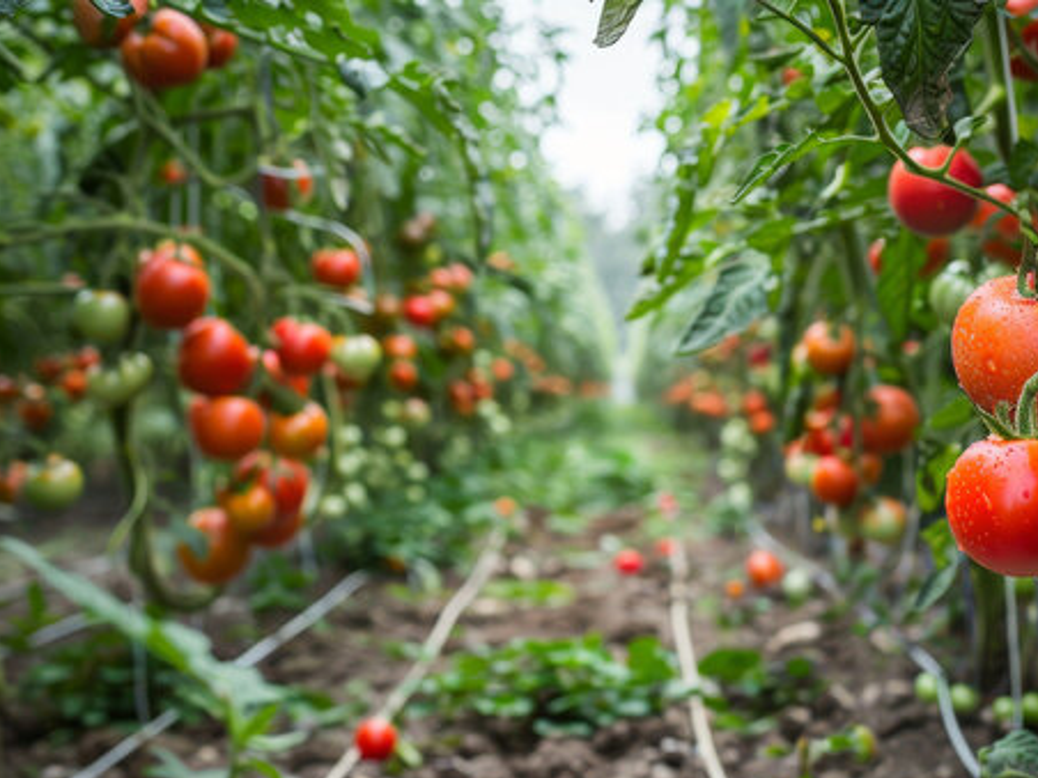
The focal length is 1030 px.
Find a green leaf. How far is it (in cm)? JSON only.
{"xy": [784, 159], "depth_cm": 47.8}
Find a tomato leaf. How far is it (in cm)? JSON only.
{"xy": [729, 304], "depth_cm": 68.4}
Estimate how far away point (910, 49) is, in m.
0.414
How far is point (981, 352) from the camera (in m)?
0.413
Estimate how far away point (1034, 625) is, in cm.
100.8
